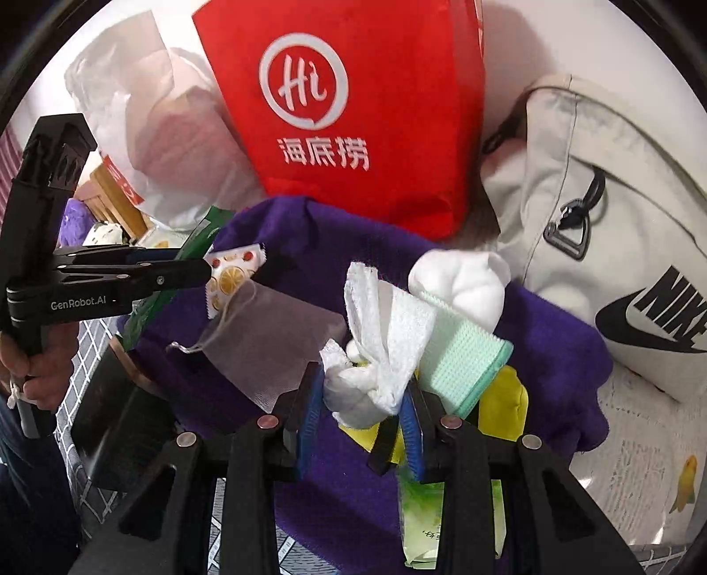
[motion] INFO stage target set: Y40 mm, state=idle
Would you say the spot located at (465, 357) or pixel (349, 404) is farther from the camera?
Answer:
Pixel (349, 404), by depth.
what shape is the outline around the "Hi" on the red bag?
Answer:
A circle
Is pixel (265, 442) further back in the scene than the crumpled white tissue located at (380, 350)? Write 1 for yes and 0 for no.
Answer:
0
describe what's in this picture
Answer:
A gripper holds a crumpled white item over a purple cloth with assorted small items, with a red bag and a Nike bag behind and another handheld gripper at left.
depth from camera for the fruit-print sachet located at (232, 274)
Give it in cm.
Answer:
I'd estimate 23.4 cm.
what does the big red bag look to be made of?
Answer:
Probably paper
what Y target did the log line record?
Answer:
The log line recorded a Y target of 40 mm.
